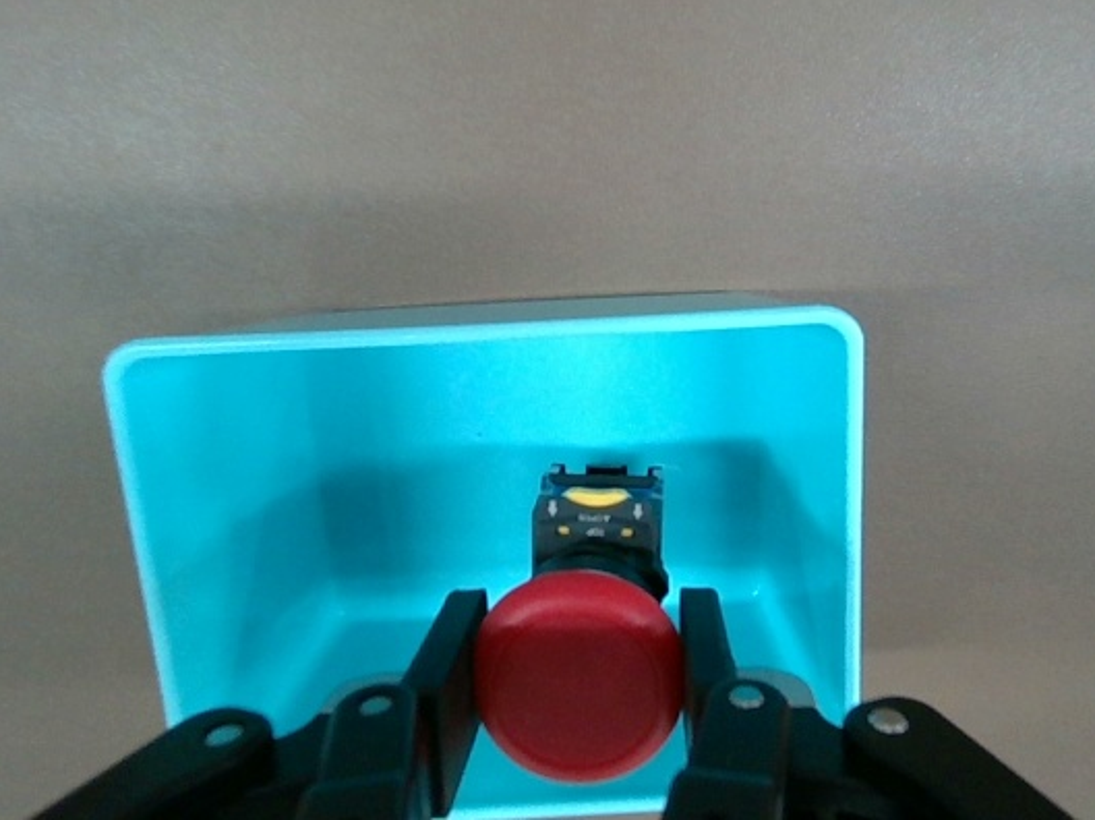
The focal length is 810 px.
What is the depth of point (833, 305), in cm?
22.2
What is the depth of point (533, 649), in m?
0.140
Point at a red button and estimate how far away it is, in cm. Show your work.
Position in the image: (578, 655)
Opposite edges: (578, 572), (578, 781)
Size in pixels = 781 − 572 = 209 px
True size ≈ 3.7 cm
Depth = focal length × true size ÷ size in pixels = 810 × 3.7 ÷ 209 = 14.3 cm
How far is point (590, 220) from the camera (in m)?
0.215
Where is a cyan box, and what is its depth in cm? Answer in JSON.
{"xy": [330, 469], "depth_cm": 22.7}
